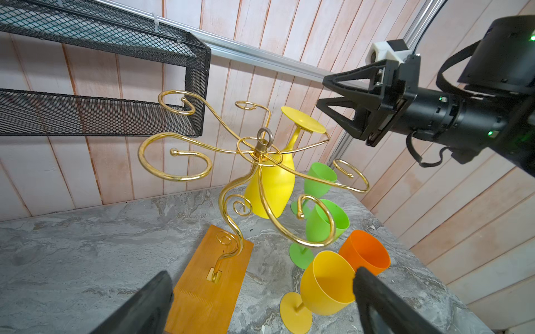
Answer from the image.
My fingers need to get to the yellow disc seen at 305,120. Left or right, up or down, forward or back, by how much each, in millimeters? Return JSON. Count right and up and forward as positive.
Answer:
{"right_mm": 64, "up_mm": 25, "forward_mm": 218}
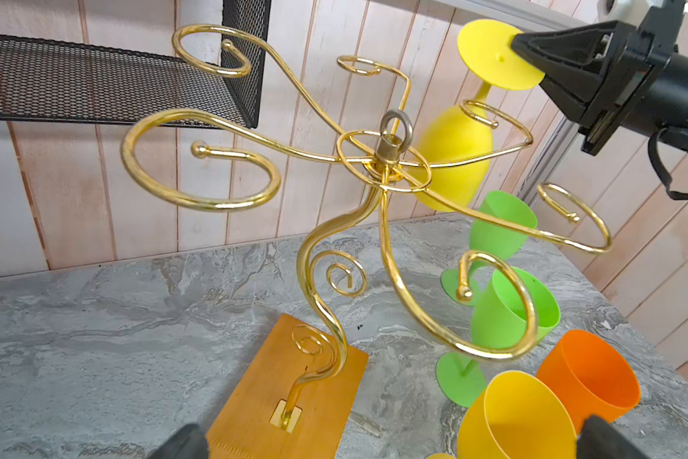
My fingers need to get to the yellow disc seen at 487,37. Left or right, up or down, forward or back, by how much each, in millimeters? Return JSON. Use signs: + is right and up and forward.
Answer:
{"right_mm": 75, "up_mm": 74, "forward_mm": 267}
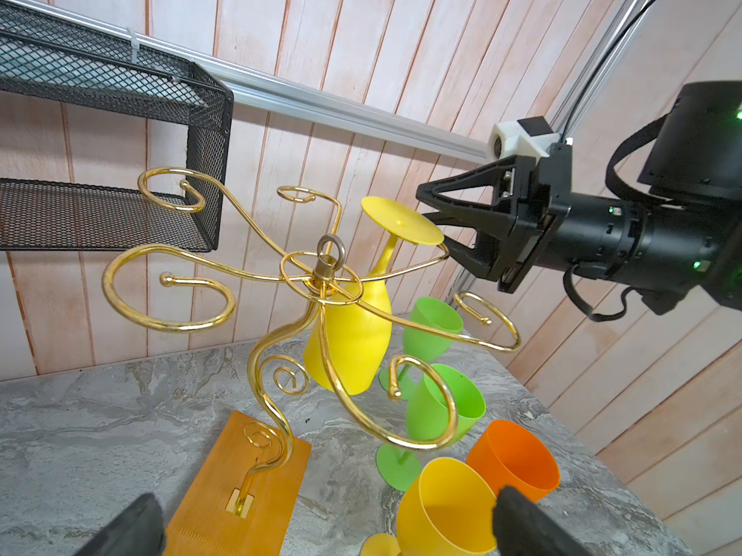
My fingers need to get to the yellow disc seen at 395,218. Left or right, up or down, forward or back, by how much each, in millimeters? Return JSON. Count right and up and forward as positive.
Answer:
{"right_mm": 55, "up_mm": 26, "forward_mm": 217}
